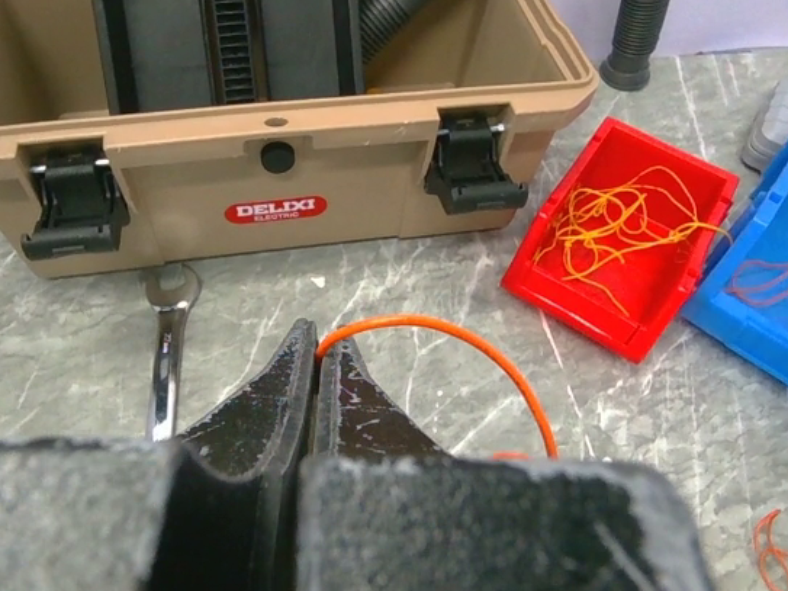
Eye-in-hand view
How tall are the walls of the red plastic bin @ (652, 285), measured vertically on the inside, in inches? approximately 2.9 inches
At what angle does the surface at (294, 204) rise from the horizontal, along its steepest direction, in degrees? approximately 85°
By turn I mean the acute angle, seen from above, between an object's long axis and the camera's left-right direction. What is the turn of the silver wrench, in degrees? approximately 78°
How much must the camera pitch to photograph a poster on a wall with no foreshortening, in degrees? approximately 57°
